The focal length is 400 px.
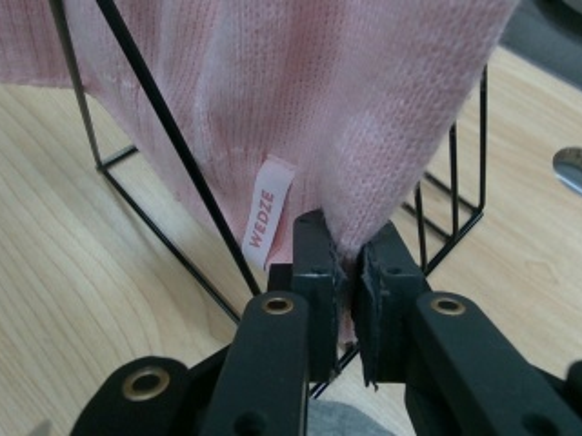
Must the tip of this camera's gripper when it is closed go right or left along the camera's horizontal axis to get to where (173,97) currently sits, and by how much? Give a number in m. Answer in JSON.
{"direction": "left", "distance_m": 0.051}

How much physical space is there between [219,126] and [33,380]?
0.160 meters

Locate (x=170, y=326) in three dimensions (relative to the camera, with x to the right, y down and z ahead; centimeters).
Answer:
(-6.2, 5.6, 20.6)

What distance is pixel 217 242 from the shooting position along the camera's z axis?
9.16 inches

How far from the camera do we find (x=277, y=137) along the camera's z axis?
0.119 m

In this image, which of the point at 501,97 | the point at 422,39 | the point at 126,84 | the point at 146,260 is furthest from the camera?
the point at 501,97

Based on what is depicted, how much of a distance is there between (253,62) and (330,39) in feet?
0.064

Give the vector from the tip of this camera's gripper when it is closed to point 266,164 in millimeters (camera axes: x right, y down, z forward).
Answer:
(-21, -24, 16)

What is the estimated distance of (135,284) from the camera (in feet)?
0.712

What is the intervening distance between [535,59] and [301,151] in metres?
1.534

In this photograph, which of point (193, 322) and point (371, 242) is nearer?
point (371, 242)

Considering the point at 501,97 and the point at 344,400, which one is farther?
the point at 501,97

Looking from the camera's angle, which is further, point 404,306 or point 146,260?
point 146,260

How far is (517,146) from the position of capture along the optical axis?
0.285 m

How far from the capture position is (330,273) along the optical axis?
0.079 metres

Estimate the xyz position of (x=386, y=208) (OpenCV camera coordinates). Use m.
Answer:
(0.021, -0.002, 0.088)

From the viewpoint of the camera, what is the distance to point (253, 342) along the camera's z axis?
0.062 meters

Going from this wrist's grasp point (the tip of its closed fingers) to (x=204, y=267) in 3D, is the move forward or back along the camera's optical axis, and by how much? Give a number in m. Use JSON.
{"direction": "forward", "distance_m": 0.112}

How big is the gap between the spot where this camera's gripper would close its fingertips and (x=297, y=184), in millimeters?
22

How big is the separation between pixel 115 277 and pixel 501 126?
287 mm

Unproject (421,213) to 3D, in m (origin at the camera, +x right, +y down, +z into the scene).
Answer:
(0.076, -0.003, 0.227)

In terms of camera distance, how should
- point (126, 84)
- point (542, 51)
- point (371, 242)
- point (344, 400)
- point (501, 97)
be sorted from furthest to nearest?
point (542, 51), point (501, 97), point (344, 400), point (126, 84), point (371, 242)

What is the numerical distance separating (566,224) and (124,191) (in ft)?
0.931

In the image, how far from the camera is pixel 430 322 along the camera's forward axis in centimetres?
6.5

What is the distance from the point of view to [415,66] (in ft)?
0.233

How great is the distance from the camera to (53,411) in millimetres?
183

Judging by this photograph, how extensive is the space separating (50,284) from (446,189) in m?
0.243
